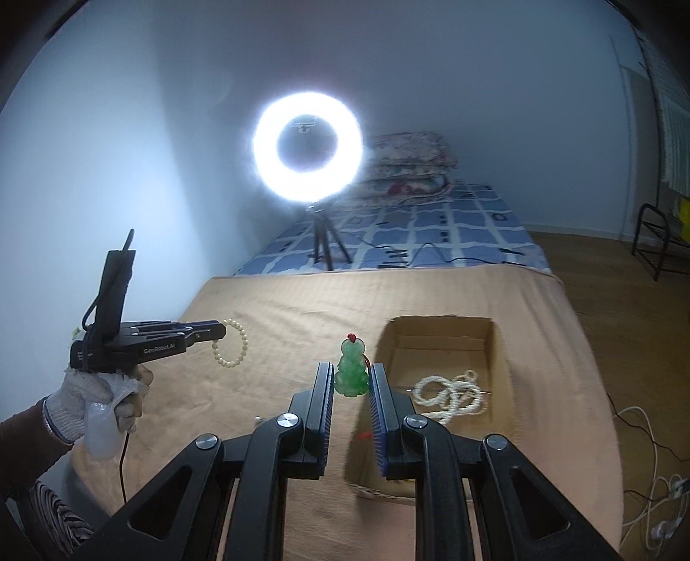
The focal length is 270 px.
The distance separating pixel 361,379 and the green carved pendant near 352,369 is roughly 0.6cm.
The Euclidean distance from pixel 533,265 to pixel 411,130 measures 116.7cm.
Ranking the green carved pendant near 352,369 and pixel 533,265 by depth, the farther comes out as pixel 533,265.
The distance from the camera to pixel 328,499 comes out to 25.1cm.
